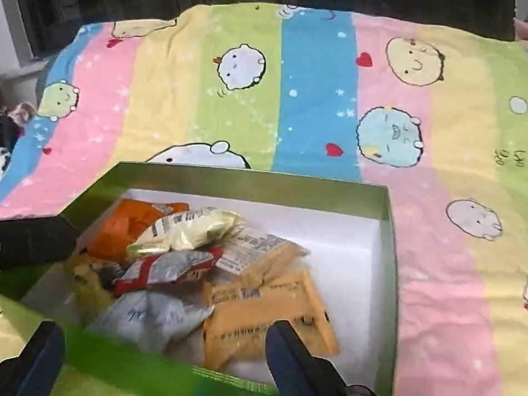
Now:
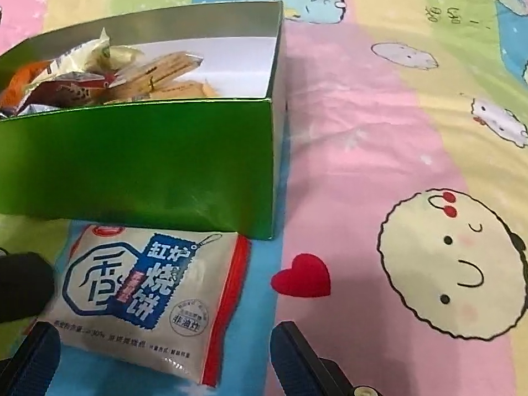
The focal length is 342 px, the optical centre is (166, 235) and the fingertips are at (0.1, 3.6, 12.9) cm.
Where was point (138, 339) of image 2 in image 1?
out of view
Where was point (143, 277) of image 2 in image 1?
out of view
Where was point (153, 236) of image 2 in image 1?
out of view
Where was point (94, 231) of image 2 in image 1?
out of view
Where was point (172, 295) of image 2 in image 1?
out of view
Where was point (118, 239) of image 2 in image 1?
out of view
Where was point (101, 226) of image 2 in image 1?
out of view
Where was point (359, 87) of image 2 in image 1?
[436, 274]
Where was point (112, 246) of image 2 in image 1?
out of view
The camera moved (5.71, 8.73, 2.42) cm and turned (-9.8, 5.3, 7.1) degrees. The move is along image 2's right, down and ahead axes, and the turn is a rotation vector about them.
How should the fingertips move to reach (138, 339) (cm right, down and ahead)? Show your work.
Match in image 1: out of view, so can't triangulate
Depth ~ 12.7 cm
Right of the camera ~ -1.1 cm
Down from the camera ~ 4.0 cm
Offset = (right, down, depth) - fingertips = (-1.1, 4.0, 12.7) - (0.1, 3.6, 12.9) = (-1.2, 0.4, -0.2) cm
If I closed now, would that point be between the fingertips? yes
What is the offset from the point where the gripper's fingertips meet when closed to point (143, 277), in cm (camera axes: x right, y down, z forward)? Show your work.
Match in image 1: out of view, so can't triangulate
Depth ~ 14.5 cm
Right of the camera = (x - centre x) * depth / focal length = (143 - 166) * 14.5 / 342 = -1.0 cm
Down from the camera = (y - centre y) * depth / focal length = (277 - 235) * 14.5 / 342 = 1.8 cm
Offset = (right, down, depth) - fingertips = (-1.0, 1.8, 14.5) - (0.1, 3.6, 12.9) = (-1.1, -1.8, 1.6) cm
If I closed now, would that point be between the fingertips? no
